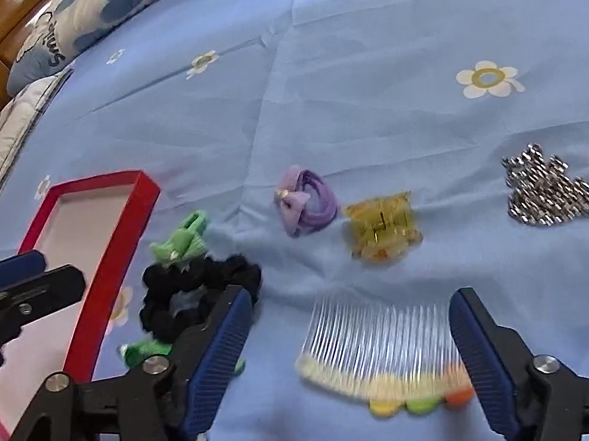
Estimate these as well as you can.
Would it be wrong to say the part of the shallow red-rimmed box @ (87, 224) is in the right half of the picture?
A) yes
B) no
A
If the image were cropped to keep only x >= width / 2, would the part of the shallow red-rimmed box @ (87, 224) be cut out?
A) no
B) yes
B
